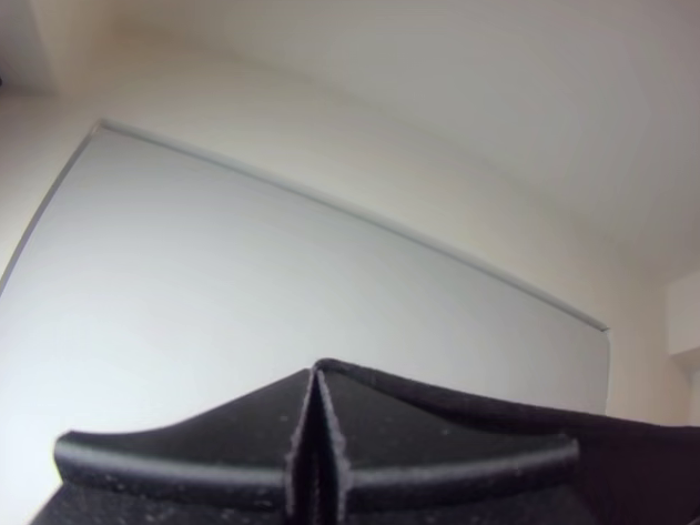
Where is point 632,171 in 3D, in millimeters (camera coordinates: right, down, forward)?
(914, -298, 957)

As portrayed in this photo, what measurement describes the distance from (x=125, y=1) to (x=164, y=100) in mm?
388

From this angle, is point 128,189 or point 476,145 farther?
point 476,145

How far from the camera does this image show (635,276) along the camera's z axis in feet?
4.251

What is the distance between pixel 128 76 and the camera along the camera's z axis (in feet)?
3.033

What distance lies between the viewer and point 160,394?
0.707m

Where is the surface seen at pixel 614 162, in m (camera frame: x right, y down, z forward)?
(0.830, -0.316, 0.959)

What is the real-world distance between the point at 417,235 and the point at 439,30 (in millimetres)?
541

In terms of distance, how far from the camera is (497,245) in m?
1.066

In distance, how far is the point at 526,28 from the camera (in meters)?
0.720

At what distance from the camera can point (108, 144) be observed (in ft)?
2.868

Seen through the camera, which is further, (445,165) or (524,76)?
(445,165)

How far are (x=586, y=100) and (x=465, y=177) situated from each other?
17.65 inches

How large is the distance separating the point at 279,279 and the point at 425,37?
0.700m

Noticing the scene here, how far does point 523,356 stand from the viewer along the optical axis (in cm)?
98.3

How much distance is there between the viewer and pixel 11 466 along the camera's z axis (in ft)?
1.686

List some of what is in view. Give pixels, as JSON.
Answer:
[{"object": "t-shirt", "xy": [518, 412]}]

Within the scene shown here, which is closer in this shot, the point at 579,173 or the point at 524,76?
the point at 524,76
